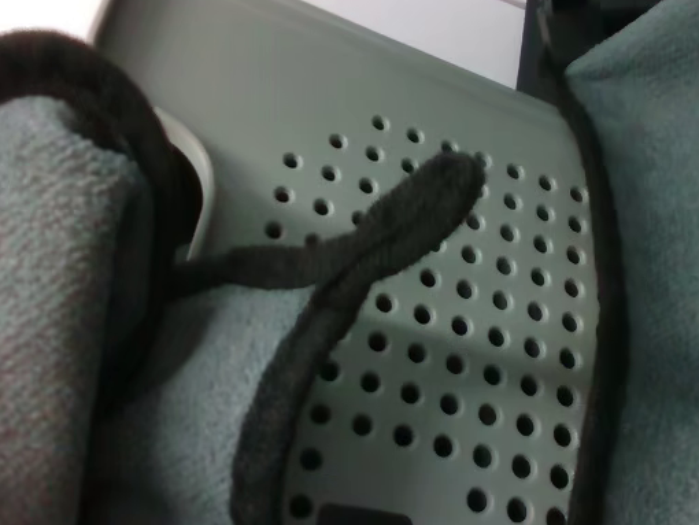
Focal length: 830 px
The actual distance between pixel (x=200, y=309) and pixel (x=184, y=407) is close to 2.1 cm.
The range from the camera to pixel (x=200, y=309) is 15.3 cm.
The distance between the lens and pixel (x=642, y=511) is 17.7 cm.
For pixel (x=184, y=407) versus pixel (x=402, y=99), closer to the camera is pixel (x=184, y=407).
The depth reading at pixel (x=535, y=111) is 22.6 cm.
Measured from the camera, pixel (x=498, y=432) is 18.3 cm away.
